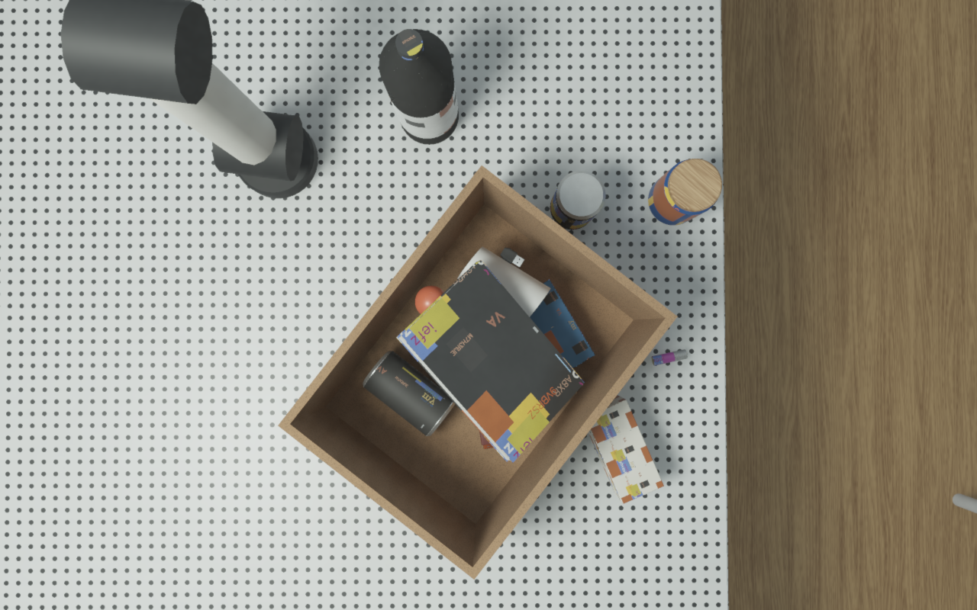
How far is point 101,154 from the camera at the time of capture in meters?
1.213

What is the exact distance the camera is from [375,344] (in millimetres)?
1202

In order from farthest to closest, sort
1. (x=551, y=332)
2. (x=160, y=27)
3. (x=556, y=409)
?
(x=551, y=332) → (x=556, y=409) → (x=160, y=27)

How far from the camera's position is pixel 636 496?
1122 millimetres

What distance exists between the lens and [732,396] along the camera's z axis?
6.016 ft

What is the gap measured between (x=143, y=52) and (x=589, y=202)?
0.589 m

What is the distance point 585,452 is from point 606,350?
154 millimetres

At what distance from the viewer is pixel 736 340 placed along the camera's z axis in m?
1.837

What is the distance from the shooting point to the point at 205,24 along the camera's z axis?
2.448ft

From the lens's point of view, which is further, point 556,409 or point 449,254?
point 449,254

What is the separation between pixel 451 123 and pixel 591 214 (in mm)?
245

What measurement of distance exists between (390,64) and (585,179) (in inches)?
11.87

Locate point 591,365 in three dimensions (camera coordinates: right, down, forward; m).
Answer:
(0.151, 0.089, 1.201)

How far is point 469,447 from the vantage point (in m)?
1.198

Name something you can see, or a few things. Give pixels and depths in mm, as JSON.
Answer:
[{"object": "battery", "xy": [669, 357], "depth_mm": 1190}, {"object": "can", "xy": [408, 393], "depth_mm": 1134}]

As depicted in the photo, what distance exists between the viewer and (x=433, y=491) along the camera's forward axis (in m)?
1.192

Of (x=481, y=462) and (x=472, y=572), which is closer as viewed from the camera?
(x=472, y=572)

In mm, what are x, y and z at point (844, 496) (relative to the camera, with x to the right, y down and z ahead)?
(797, 428, 1827)
